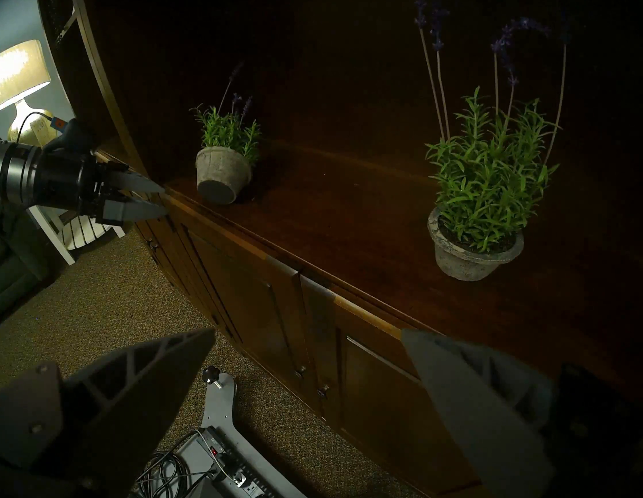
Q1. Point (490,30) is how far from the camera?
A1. The depth is 11.9 inches.

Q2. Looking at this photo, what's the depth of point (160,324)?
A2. Close to 47.3 inches.

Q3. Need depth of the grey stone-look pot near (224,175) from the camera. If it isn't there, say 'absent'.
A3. It's roughly 17.1 inches from the lens.

